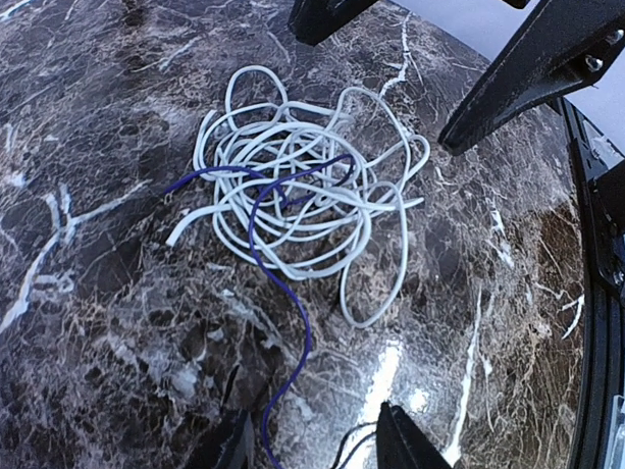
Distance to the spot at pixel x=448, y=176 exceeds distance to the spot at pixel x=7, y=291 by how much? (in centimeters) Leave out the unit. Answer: 10.9
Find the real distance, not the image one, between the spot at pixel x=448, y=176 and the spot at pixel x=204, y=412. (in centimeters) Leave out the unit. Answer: 20.2
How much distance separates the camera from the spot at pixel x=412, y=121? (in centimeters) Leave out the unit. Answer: 24.0
